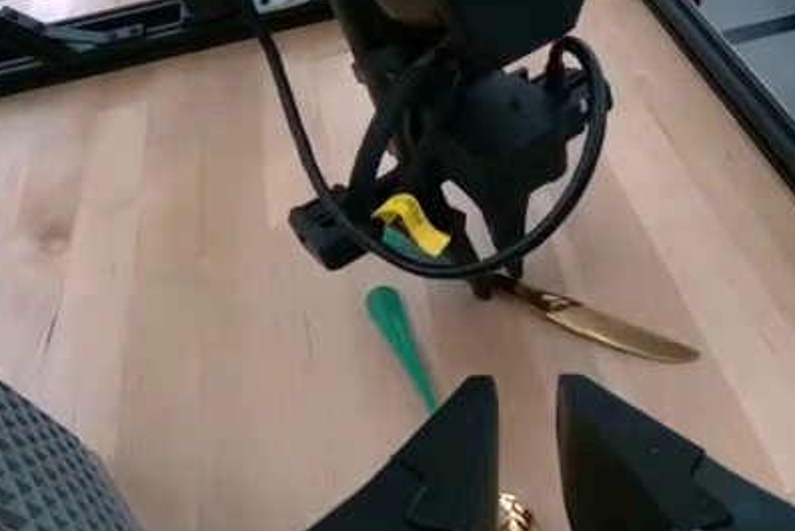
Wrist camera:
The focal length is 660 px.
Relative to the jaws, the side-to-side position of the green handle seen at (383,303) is 5.9 cm to the left.
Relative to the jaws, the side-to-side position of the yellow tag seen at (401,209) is 4.0 cm to the left.
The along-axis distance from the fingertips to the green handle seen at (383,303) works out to 27.1 cm.
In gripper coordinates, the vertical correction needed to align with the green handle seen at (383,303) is 8.4 cm down.
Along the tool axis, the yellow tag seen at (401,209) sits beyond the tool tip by 21.2 cm.
